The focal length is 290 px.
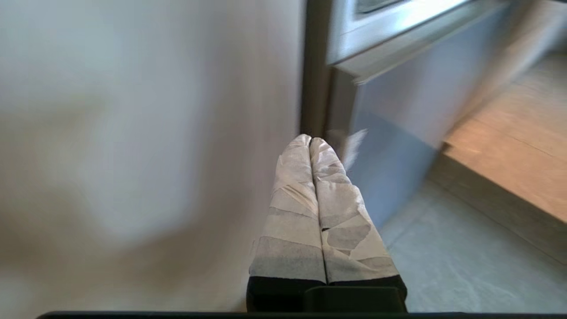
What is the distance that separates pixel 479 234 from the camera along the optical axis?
1.162 metres

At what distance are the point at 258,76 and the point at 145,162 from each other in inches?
6.99

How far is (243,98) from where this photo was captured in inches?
15.23

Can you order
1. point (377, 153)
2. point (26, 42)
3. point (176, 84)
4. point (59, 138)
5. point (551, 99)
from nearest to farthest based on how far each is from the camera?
point (26, 42)
point (59, 138)
point (176, 84)
point (377, 153)
point (551, 99)

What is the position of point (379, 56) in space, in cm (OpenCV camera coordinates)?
(15.6, -16.8, 46.0)

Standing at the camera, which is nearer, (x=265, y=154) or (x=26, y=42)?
(x=26, y=42)

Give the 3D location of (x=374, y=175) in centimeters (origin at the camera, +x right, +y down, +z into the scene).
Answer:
(22.3, 3.2, 69.7)

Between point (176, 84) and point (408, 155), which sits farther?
point (408, 155)

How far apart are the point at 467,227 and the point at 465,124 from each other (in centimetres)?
66.9

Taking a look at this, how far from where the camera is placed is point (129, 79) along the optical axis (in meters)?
0.272

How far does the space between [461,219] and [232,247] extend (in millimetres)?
1044

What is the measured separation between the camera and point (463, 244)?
112.9 cm

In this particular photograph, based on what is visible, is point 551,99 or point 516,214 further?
point 551,99

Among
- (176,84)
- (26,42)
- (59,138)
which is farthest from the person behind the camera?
(176,84)

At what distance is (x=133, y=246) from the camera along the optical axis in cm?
40.1

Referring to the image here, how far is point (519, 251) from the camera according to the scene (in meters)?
1.114

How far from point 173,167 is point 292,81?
8.25 inches

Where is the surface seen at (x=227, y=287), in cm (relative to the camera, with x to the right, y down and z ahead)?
(-13.3, 30.6, 70.7)

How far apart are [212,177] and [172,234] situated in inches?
4.34

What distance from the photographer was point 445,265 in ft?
3.534

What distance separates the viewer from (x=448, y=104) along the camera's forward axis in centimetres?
78.5

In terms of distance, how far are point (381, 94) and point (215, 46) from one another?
0.281 m

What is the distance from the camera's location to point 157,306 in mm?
539
